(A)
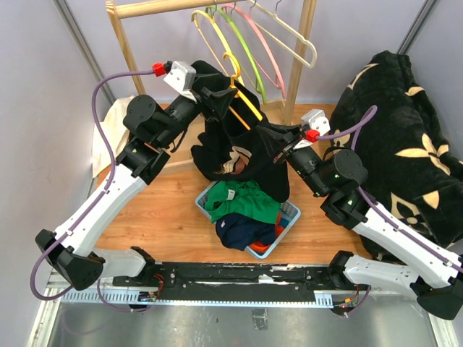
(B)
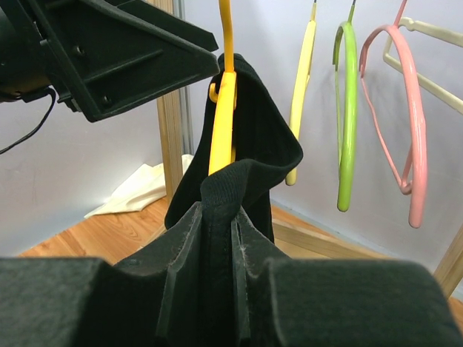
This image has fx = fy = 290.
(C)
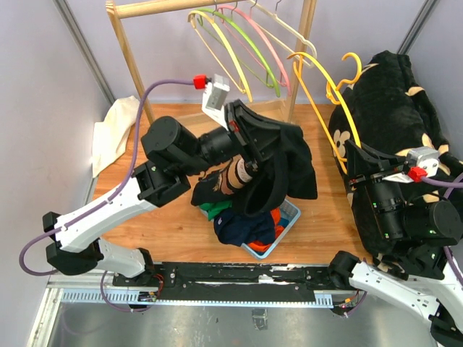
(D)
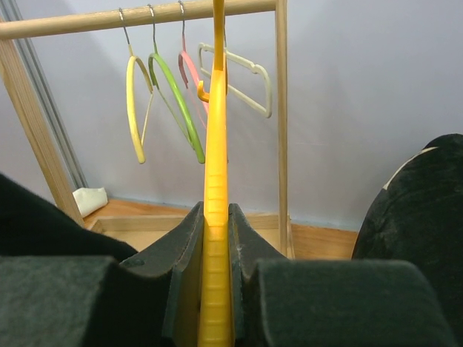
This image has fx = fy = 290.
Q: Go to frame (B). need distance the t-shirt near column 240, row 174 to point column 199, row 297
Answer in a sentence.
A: The distance is about 5.4 centimetres.
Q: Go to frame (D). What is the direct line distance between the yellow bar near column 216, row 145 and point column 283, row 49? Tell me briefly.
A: Close to 39.8 centimetres.
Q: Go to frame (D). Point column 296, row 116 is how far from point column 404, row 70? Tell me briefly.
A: About 24.5 centimetres, straight-line.
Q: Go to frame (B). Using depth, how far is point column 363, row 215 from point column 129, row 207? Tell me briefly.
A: 60.5 centimetres
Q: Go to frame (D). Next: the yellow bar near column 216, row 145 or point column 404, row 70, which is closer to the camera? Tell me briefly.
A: the yellow bar near column 216, row 145
